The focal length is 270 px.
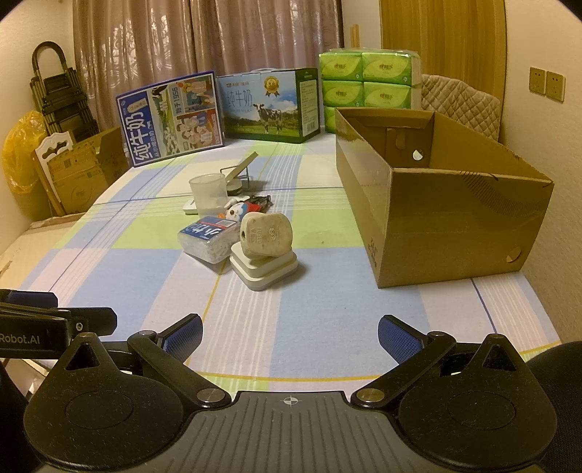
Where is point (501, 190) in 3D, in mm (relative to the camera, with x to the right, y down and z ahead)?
(196, -58, 192)

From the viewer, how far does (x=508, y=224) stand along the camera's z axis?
0.21 metres

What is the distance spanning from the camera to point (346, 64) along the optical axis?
569 millimetres

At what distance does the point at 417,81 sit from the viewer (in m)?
0.52

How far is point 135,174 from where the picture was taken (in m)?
0.63

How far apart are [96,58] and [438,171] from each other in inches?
87.50

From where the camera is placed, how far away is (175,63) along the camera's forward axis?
1.29 metres

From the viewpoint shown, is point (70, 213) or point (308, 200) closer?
point (308, 200)

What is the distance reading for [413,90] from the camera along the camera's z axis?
0.52m

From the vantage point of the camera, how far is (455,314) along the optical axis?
23.2cm

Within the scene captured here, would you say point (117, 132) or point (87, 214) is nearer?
point (87, 214)

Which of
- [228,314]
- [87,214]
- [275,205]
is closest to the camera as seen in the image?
[228,314]

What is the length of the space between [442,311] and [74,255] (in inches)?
21.50

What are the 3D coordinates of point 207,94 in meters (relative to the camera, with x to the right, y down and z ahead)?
(-0.215, -0.411, 0.603)

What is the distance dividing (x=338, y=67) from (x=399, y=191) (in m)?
0.58

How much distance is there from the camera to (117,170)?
3.809ft

